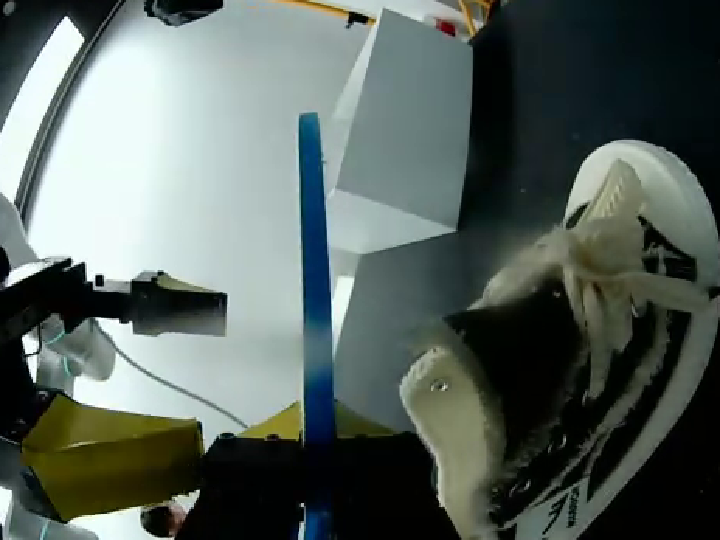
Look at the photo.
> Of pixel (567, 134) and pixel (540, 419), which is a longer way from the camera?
pixel (567, 134)
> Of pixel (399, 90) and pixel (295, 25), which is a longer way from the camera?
pixel (295, 25)
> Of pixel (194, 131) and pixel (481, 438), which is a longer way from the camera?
pixel (194, 131)
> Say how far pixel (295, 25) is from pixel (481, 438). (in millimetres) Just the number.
2050
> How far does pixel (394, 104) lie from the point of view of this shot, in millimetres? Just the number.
334
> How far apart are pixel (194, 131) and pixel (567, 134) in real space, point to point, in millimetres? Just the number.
1671
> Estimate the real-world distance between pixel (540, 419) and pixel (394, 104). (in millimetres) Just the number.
343
